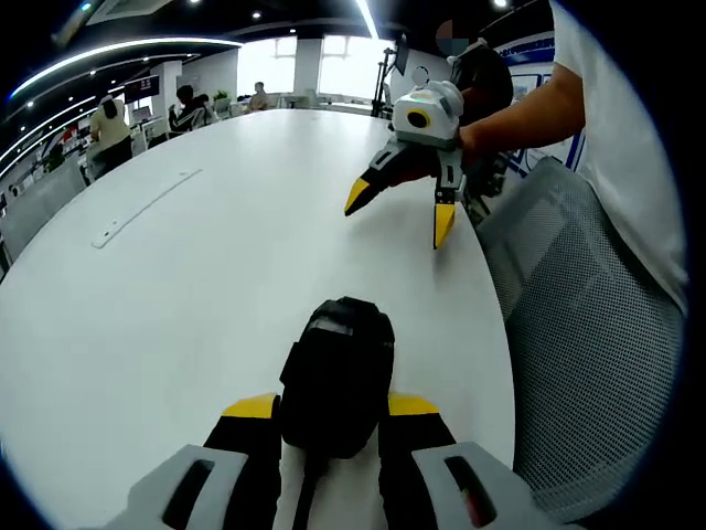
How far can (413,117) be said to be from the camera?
200mm

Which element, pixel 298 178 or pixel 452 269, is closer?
pixel 452 269

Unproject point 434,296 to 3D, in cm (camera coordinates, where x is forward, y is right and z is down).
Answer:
(23.3, 9.8, 1.6)

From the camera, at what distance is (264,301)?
20.5 cm

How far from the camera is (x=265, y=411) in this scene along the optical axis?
8.6 centimetres

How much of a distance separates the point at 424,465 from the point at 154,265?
30.7 cm

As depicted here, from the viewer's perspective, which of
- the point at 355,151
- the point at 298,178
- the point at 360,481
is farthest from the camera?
the point at 355,151

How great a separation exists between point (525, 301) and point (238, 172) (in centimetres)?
53.5

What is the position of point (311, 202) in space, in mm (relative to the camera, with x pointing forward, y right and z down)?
(336, -44, -118)

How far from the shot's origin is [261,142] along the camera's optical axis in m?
0.578

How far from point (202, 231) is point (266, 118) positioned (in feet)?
3.499

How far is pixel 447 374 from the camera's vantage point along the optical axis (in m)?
0.173

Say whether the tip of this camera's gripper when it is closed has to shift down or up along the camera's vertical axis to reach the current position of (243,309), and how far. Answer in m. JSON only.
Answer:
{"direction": "up", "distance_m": 0.033}

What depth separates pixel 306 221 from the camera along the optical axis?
0.299 metres

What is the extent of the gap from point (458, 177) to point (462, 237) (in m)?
0.121

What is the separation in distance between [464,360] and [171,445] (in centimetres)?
25.3

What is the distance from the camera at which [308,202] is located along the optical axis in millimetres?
335

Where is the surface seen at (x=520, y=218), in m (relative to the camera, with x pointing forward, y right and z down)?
(0.284, 0.287, -0.101)

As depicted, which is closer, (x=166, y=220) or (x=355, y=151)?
(x=166, y=220)

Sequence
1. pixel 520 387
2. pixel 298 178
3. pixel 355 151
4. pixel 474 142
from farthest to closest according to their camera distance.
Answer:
1. pixel 355 151
2. pixel 298 178
3. pixel 474 142
4. pixel 520 387

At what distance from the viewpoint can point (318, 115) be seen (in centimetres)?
111.0

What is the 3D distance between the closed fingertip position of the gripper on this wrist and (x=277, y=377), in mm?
69

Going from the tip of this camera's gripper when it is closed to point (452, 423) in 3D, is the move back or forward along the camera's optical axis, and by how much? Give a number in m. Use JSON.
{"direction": "forward", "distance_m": 0.028}

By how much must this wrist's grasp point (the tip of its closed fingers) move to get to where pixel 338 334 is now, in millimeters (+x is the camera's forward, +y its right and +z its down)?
(-24, -5, -37)

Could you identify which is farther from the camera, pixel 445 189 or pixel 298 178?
pixel 298 178

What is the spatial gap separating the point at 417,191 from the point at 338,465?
0.450 m

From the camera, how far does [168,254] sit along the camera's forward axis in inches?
9.10
